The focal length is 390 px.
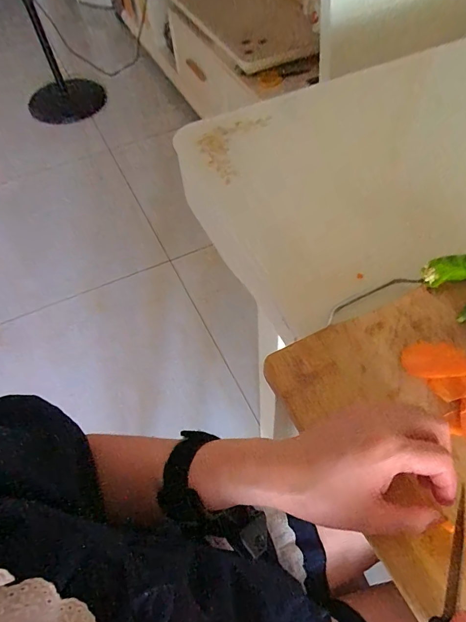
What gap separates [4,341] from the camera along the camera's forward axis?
1.451m

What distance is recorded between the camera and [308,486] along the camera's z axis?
21.2cm

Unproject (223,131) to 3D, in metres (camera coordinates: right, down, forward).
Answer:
(-0.010, -0.216, 0.558)

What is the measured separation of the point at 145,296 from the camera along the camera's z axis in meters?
1.479

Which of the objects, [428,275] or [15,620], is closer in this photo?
[15,620]

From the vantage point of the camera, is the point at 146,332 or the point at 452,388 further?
the point at 146,332

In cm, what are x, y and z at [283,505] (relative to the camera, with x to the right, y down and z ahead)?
(3.1, 12.1, 21.8)

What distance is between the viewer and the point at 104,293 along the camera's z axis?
1508 millimetres

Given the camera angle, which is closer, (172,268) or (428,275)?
(428,275)

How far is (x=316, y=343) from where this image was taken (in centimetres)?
31.7

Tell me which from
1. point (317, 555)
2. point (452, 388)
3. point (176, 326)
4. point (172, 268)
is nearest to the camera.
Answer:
point (452, 388)

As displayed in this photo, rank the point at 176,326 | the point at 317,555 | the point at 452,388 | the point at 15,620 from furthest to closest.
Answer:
the point at 176,326 → the point at 317,555 → the point at 452,388 → the point at 15,620

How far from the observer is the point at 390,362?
305 mm

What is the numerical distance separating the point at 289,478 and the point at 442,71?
27.99 inches

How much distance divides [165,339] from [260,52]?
106.2 cm

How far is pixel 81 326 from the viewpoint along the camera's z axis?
147.2 cm

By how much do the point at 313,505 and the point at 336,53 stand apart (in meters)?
0.951

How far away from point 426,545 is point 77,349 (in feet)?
4.628

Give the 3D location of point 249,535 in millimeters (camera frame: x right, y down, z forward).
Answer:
(13, 177, 273)

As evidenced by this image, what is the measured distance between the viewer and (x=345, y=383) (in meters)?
0.297

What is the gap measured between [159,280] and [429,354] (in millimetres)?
1309

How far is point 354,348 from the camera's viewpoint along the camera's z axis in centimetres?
31.4

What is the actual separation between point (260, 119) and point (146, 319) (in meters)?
0.983
